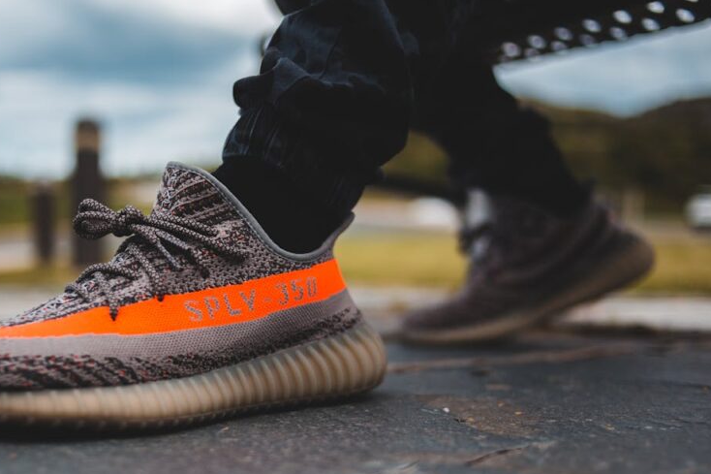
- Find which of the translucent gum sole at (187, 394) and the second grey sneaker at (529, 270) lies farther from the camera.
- I think the second grey sneaker.
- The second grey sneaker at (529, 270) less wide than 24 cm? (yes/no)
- yes
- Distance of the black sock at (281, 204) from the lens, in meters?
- The depth is 0.664 m.
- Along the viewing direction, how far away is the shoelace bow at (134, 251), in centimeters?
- It's roughly 62.4 cm from the lens.
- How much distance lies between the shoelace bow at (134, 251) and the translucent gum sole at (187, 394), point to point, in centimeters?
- Around 9.8 cm.
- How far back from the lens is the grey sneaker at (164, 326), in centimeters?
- Looks like 60.5 cm.
